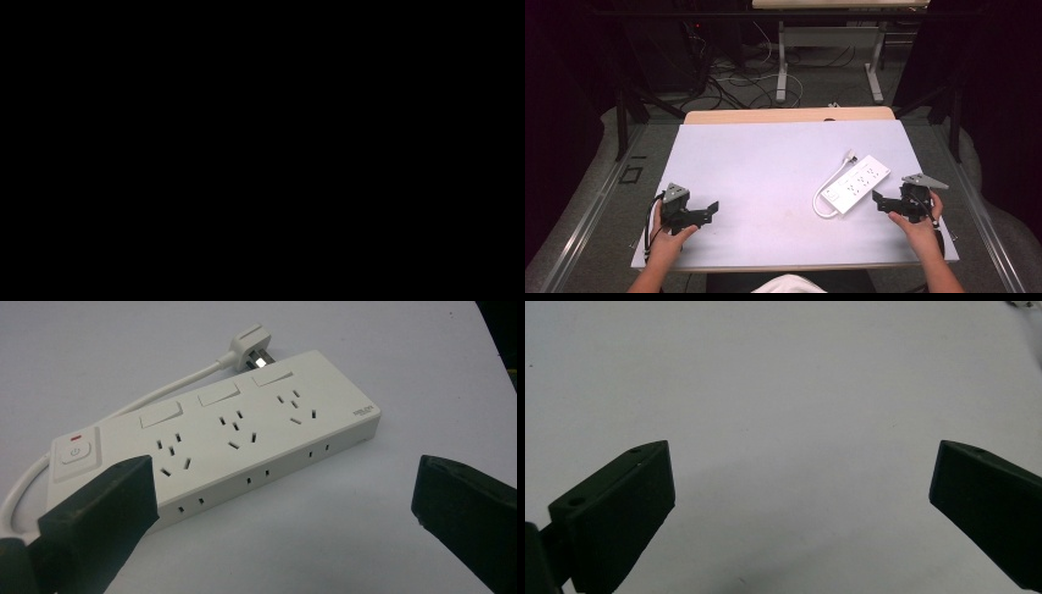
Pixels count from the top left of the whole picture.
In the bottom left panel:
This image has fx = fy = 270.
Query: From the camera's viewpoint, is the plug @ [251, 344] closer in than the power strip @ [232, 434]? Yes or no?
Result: No.
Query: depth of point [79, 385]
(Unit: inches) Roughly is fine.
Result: That's 10 in.
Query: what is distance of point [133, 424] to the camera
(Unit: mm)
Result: 186 mm from the camera.
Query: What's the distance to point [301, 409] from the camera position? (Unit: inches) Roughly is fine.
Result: Roughly 7 in.
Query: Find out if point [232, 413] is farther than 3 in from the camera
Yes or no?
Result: Yes.
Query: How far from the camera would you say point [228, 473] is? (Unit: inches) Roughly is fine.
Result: Around 6 in.
